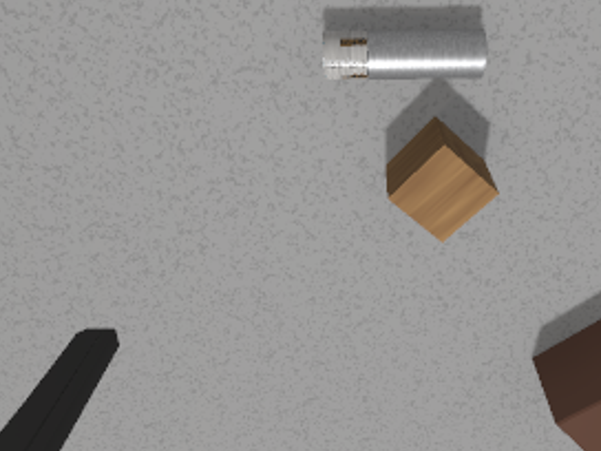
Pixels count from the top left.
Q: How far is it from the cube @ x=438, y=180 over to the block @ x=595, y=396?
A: 15.6 cm.
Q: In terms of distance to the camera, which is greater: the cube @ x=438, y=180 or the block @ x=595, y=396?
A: The block.
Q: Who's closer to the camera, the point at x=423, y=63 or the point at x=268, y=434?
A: The point at x=423, y=63.
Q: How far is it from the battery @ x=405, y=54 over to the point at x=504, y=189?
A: 9.6 cm.
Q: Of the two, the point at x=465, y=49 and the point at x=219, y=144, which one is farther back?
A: The point at x=219, y=144.
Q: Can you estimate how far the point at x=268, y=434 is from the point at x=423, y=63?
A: 28.2 cm.
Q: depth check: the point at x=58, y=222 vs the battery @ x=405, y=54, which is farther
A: The point at x=58, y=222.
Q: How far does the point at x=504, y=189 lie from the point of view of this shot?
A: 28.0 cm.
